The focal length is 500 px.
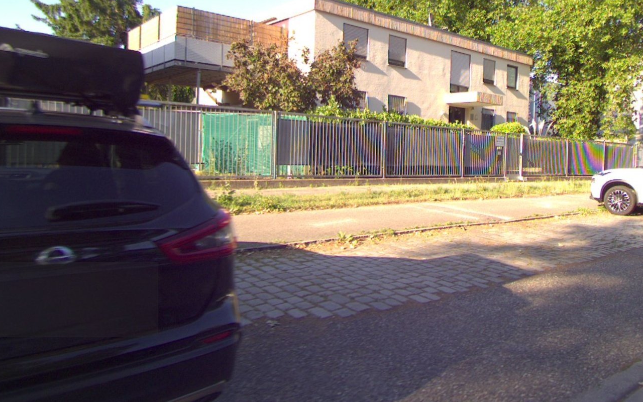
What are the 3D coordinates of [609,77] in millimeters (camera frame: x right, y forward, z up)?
(16167, 26494, 6627)

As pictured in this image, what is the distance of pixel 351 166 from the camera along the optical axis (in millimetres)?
15804

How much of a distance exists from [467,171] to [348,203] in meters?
11.2

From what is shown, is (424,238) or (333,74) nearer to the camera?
(424,238)

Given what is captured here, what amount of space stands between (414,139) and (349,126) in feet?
9.52

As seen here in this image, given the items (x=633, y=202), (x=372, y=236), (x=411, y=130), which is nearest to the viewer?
(x=372, y=236)

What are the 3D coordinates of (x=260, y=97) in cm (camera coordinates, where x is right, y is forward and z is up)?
(-202, 1679, 335)

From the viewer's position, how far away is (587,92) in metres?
29.2

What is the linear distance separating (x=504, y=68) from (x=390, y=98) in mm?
9409

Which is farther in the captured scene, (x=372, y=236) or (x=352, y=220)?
(x=352, y=220)

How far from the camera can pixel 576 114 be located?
99.6 ft

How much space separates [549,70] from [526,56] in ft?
7.41

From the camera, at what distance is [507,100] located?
28.5 meters

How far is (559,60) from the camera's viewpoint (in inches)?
1199

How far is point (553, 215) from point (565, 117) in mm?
24409

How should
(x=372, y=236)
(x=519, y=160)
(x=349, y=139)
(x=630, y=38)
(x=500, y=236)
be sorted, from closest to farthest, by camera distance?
1. (x=372, y=236)
2. (x=500, y=236)
3. (x=349, y=139)
4. (x=519, y=160)
5. (x=630, y=38)

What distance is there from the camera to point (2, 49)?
240 cm

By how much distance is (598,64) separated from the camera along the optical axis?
30.3 meters

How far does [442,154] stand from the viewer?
1822 centimetres

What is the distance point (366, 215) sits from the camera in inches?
371

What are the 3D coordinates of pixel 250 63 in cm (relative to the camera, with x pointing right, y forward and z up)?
(-245, 1739, 466)

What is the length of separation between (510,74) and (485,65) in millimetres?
2608

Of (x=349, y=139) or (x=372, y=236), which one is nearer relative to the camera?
(x=372, y=236)
